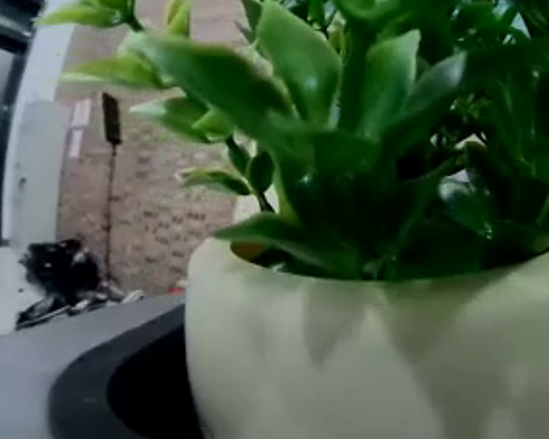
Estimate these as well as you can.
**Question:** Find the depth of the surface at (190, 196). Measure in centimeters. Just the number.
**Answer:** 232.5

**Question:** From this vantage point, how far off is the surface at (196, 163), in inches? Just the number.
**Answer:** 89.8

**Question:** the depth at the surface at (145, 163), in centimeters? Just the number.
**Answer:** 262.5

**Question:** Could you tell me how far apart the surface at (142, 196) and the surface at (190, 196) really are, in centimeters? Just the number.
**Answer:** 60.7

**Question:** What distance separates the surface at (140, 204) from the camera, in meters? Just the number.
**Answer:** 2.676

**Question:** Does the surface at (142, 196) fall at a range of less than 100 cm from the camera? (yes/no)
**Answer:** no

